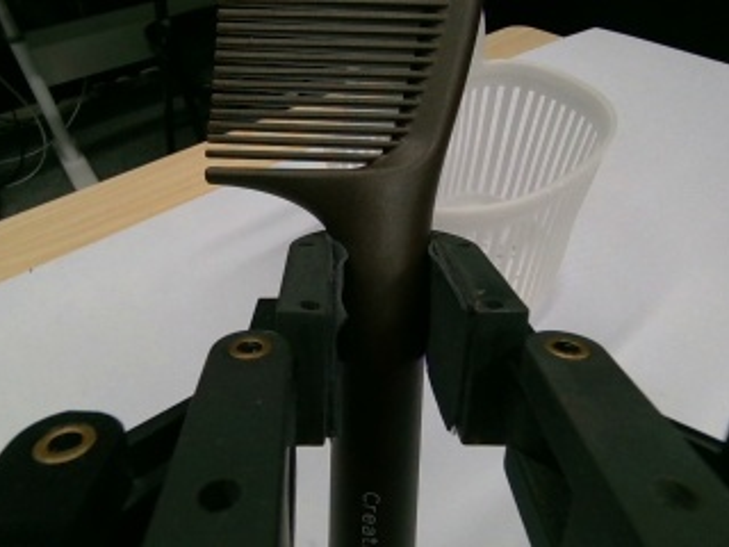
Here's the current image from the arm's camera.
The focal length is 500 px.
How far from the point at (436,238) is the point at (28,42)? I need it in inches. ~61.8 inches
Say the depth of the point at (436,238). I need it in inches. ~4.2 inches
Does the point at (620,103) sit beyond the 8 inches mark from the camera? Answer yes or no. yes
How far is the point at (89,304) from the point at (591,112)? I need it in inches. ~11.1 inches
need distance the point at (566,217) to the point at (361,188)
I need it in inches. ~5.8 inches
